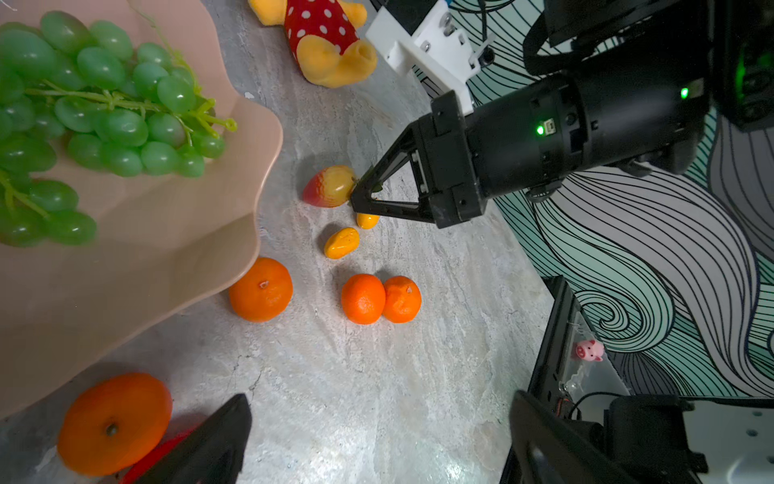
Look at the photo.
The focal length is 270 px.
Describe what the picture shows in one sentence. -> A black robot arm reaches over a grey marbled tabletop with small orange and yellow fruits on it, beside a pale pink bowl holding green grapes.
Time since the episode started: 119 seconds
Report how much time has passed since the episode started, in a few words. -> 119 seconds
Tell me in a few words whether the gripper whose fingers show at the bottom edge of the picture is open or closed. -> It is wide open.
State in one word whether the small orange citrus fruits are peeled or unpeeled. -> Unpeeled
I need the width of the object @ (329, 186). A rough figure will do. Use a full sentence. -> The real width of the object @ (329, 186) is roughly 36 millimeters.
